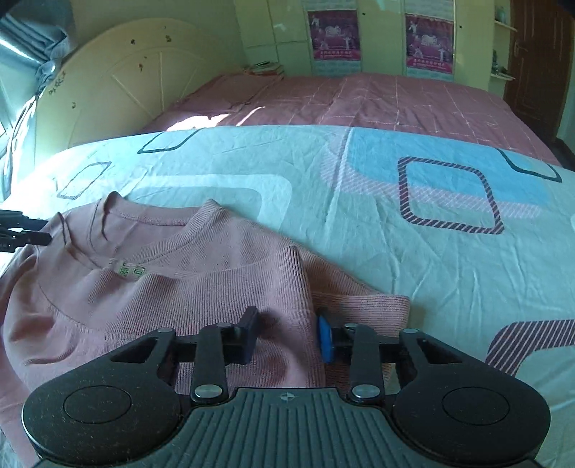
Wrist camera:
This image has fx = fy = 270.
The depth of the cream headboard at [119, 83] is 36.3 inches.
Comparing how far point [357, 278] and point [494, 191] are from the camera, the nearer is point [357, 278].
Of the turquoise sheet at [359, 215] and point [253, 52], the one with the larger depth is point [253, 52].
